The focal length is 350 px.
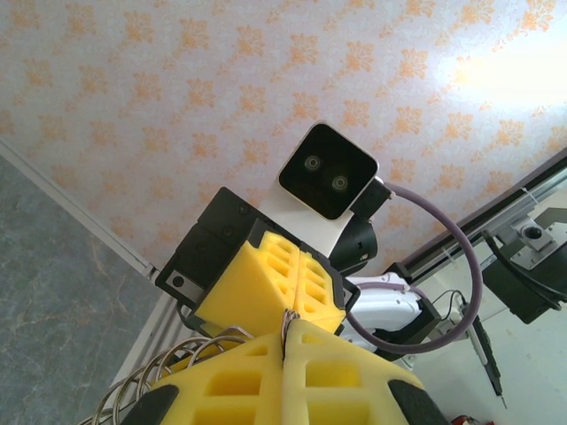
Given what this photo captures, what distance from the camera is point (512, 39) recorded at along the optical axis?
0.578 metres

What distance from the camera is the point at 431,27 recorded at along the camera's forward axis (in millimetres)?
575

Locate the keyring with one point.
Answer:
(287, 317)

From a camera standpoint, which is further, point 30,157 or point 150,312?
point 30,157

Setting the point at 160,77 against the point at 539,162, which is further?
the point at 539,162

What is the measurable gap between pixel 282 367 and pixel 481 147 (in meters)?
0.701

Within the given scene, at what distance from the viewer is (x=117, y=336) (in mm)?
498

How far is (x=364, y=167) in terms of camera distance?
0.182 metres

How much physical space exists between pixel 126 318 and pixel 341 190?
1.543 ft

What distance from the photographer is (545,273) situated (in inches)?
22.92

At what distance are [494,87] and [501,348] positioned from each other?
3526 millimetres

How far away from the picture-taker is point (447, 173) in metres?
0.661

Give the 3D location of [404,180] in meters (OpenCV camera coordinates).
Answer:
(0.240, -0.064, 0.667)

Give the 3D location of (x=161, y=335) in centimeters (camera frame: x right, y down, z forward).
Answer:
(-19.4, 20.1, 57.3)

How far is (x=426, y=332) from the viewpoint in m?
0.447

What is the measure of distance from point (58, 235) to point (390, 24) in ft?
2.070

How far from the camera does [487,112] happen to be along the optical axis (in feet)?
2.037

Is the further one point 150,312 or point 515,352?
point 515,352
